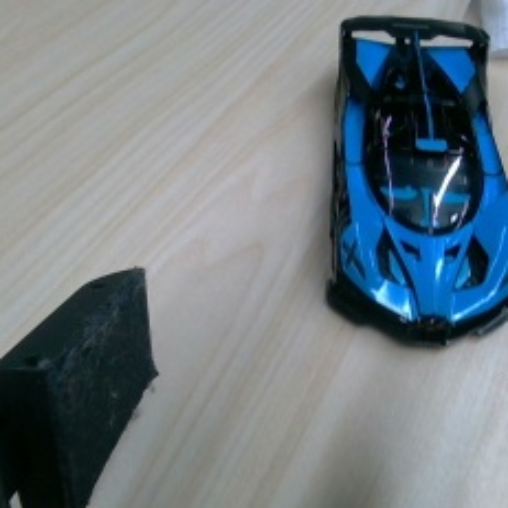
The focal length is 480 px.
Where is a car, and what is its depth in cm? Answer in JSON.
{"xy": [427, 232], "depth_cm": 16.5}
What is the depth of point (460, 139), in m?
0.18
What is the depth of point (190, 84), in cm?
24.0
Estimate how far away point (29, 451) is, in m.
0.07
